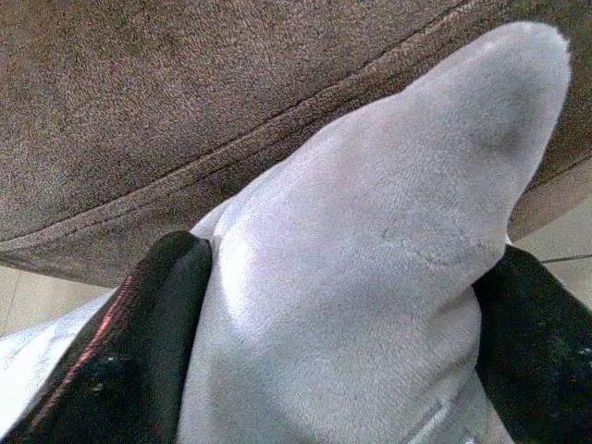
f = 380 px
Input: Tell me how far into the scene pixel (239, 294) sits, measured from the camera. In millimetres, please. Roughly is fine.
Output: 77 mm
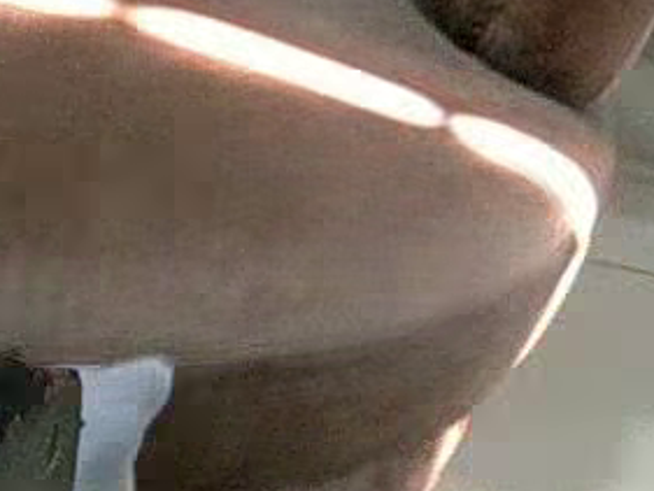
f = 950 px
Input: Tell me how far into the scene pixel (452, 350) sits, measured from the camera. In millimetres, please. Roughly is fine.
Output: 465 mm
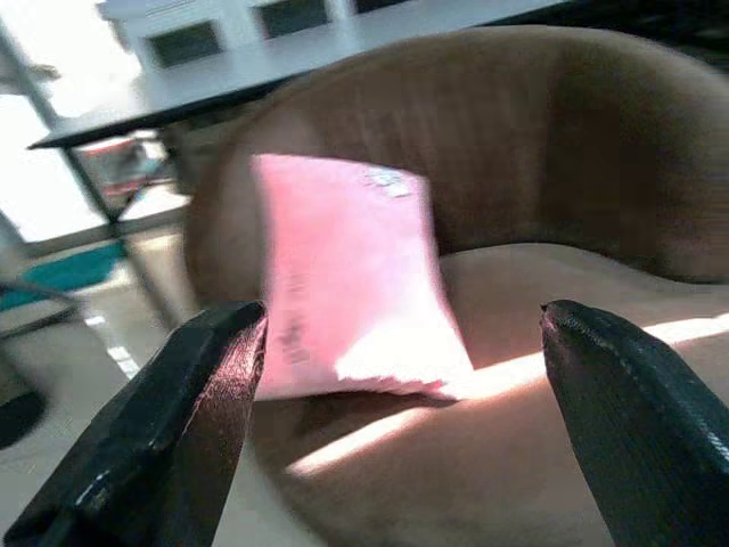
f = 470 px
Input: Tell me how far into the scene pixel (280, 393) sits, measured from the camera. In millimetres, please. Roughly is fine.
Output: 545 mm
